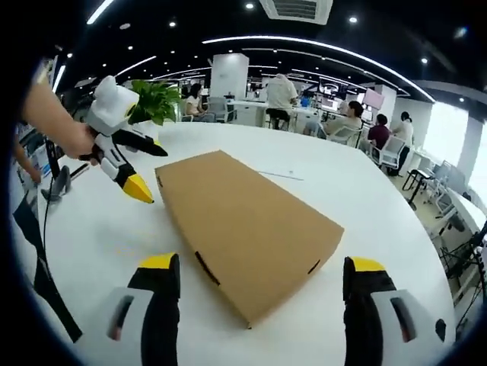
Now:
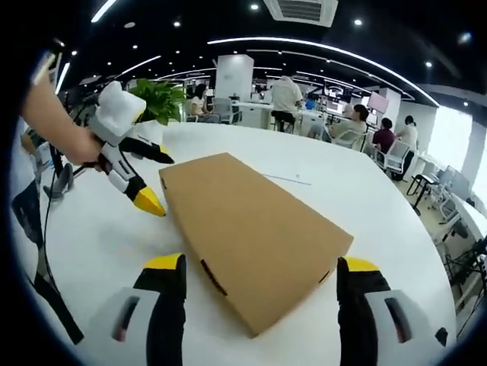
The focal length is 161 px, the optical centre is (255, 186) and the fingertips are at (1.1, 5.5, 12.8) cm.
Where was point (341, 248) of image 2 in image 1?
[333, 240]
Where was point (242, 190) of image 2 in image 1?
[236, 185]
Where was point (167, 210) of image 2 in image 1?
[162, 206]
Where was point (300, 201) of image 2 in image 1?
[294, 197]
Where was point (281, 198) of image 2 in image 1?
[273, 192]
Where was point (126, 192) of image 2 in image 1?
[117, 180]
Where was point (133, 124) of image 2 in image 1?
[126, 116]
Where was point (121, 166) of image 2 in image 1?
[112, 154]
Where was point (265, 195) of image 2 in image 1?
[258, 190]
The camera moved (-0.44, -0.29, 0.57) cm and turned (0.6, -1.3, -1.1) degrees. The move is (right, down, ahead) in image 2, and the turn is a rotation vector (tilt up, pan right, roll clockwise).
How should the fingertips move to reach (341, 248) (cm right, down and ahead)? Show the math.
Same point in image 1: (333, 240)
Lens distortion: too large to triangulate
Depth ≈ 15.0 cm
Right of the camera ≈ 9.4 cm
Down from the camera ≈ 6.8 cm
Offset = (right, down, depth) − fingertips = (9.4, 6.8, 15.0) − (1.1, 5.5, 12.8) = (8.3, 1.3, 2.2) cm
Between the fingers? no
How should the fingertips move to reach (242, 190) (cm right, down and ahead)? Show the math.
Same point in image 1: (236, 185)
Lens distortion: small
Without the rotation = (236, 185) rotated by (-0.6, 1.3, 1.1) degrees = (240, 186)
Shift in y = 186 − 190 = -4 px, too small to triangulate
Depth ≈ 22.8 cm
Right of the camera = (x − centre x) × depth / focal length = (242 − 255) × 22.8 / 161 = -1.8 cm
Down from the camera = (y − centre y) × depth / focal length = (190 − 186) × 22.8 / 161 = 0.6 cm
Offset = (right, down, depth) − fingertips = (-1.8, 0.6, 22.8) − (1.1, 5.5, 12.8) = (-2.9, -4.9, 10.0) cm
Between the fingers? no
